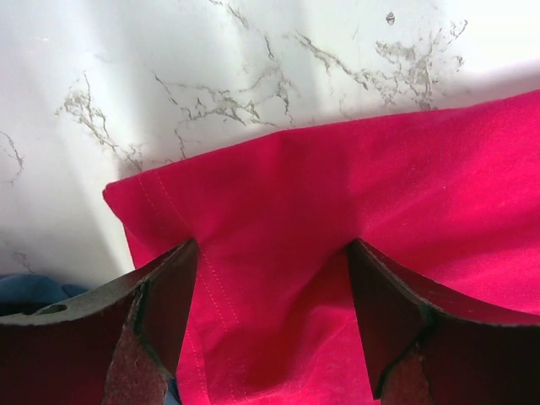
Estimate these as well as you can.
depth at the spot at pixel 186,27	0.123 m
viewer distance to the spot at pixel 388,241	0.144 m
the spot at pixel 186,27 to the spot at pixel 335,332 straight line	0.147 m
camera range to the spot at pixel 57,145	0.141 m
